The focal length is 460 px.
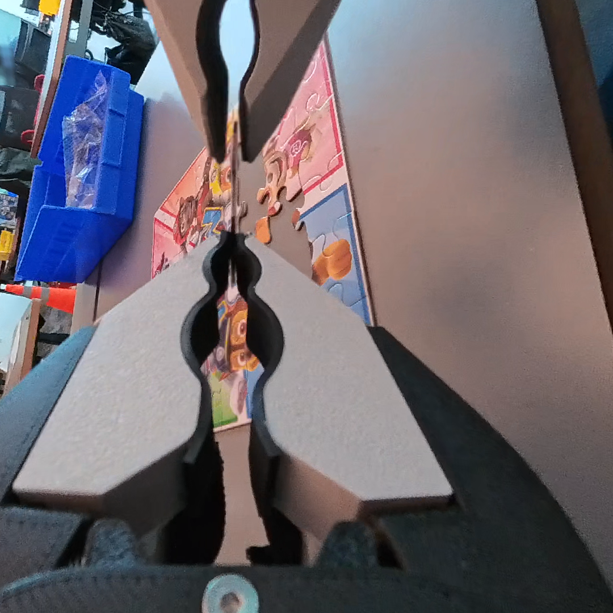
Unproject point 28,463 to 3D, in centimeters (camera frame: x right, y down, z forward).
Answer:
(-4.2, 2.3, 6.3)

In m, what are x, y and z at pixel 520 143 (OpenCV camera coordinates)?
(0.066, -0.053, 0.159)

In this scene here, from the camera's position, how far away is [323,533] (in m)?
0.073

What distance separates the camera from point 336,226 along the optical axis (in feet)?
0.731

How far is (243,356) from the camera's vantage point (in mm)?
271

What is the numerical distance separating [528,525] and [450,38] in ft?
0.600

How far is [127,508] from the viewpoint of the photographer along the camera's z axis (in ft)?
0.206

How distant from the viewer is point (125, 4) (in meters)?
2.979

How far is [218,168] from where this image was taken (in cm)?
34.3

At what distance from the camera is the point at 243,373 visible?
0.881 ft

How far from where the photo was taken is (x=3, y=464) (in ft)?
0.204

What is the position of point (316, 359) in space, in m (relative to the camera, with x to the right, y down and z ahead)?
(0.001, 0.010, 0.088)

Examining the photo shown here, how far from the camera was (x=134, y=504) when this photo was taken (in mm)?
64
